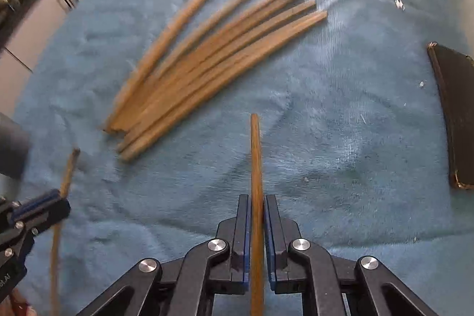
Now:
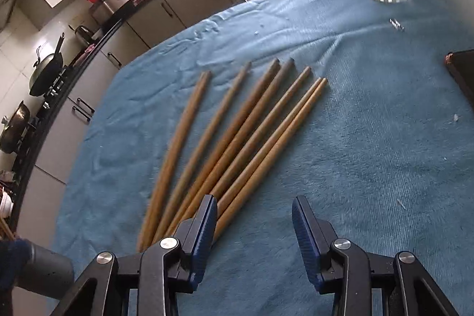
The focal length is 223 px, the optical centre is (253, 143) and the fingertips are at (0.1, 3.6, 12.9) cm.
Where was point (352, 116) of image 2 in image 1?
[340, 46]
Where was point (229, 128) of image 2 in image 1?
[230, 23]
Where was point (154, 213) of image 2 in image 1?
[136, 81]
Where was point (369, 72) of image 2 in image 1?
[364, 24]
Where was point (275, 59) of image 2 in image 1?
out of view
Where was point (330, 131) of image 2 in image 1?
[319, 49]
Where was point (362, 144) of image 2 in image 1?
[342, 68]
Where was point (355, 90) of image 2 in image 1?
[348, 30]
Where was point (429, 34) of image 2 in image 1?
[423, 23]
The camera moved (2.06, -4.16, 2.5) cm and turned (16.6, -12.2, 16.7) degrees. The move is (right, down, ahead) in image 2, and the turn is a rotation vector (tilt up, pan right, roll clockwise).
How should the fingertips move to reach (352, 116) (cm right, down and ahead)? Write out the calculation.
In image 1: (340, 46)
Lens distortion: too large to triangulate
Estimated depth ≈ 15.9 cm
Right of the camera ≈ 7.7 cm
Down from the camera ≈ -2.1 cm
Offset = (right, down, depth) - fingertips = (7.7, -2.1, 15.9) - (0.1, 3.6, 12.9) = (7.6, -5.7, 3.0) cm
If I closed now, would that point be between the fingertips? no
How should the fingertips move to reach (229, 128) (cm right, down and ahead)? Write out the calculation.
In image 1: (230, 23)
Lens distortion: too large to triangulate
Estimated depth ≈ 19.9 cm
Right of the camera = (x - centre x) · depth / focal length = (229 - 253) · 19.9 / 223 = -2.1 cm
Down from the camera = (y - centre y) · depth / focal length = (128 - 143) · 19.9 / 223 = -1.3 cm
Offset = (right, down, depth) - fingertips = (-2.1, -1.3, 19.9) - (0.1, 3.6, 12.9) = (-2.2, -4.9, 7.0) cm
If I closed now, would that point be between the fingertips? no
